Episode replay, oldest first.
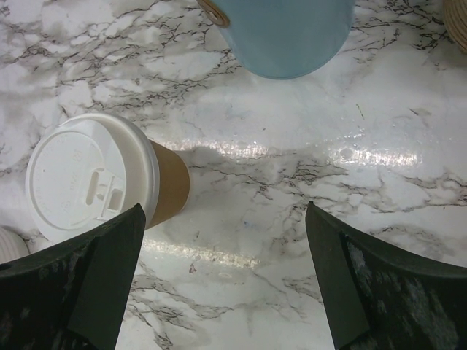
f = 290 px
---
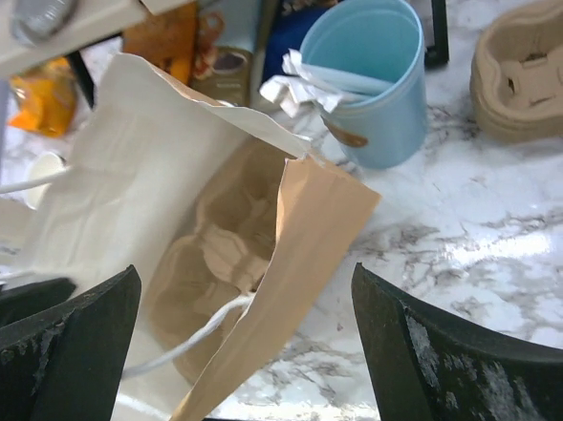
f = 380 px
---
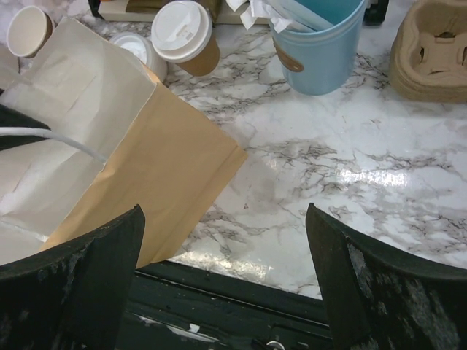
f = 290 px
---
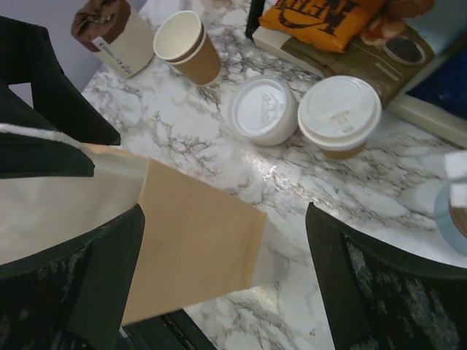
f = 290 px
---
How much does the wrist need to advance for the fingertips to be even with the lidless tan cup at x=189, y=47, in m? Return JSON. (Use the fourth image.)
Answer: {"value_m": 0.343}
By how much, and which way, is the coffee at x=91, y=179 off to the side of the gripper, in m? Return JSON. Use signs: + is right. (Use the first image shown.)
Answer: {"right_m": -0.077}
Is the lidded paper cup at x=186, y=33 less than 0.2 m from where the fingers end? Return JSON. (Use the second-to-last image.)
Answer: {"value": false}
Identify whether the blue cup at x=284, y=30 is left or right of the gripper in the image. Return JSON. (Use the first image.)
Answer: {"value": "right"}
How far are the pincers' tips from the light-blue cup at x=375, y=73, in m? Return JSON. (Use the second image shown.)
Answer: {"value_m": 0.329}
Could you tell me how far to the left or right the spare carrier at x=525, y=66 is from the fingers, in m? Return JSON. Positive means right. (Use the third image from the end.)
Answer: {"right_m": 0.260}
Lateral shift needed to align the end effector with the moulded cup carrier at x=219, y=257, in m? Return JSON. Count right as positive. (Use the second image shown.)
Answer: {"right_m": -0.024}
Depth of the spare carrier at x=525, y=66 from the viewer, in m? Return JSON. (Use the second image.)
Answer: {"value_m": 0.352}
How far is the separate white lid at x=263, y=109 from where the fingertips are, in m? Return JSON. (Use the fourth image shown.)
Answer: {"value_m": 0.292}
